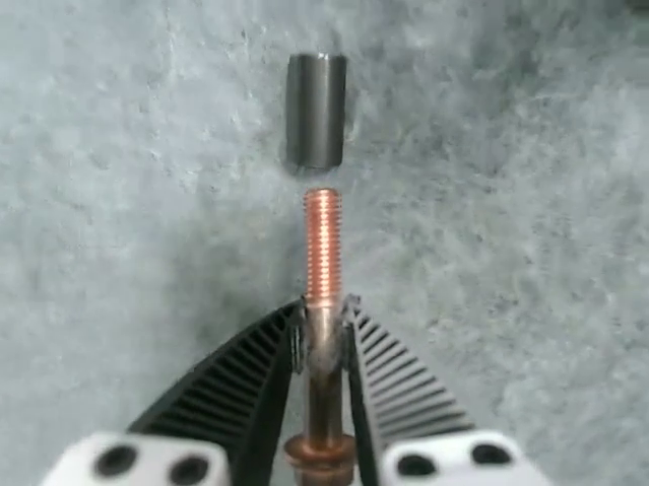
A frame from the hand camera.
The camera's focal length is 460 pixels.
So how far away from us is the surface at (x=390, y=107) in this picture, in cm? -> 15.6
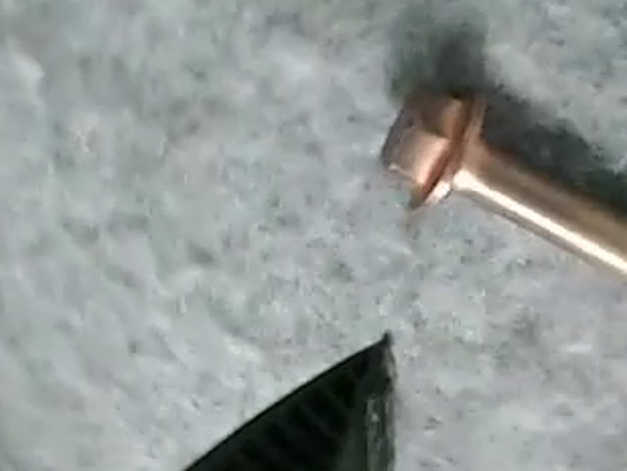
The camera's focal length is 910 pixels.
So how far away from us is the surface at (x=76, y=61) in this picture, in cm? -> 16.8
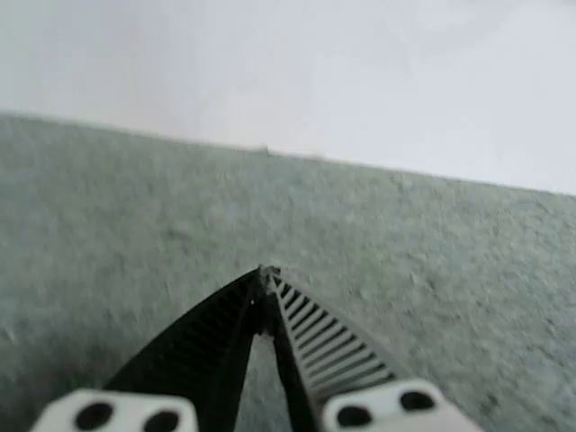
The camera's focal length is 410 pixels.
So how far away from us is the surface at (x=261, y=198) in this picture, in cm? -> 38.6
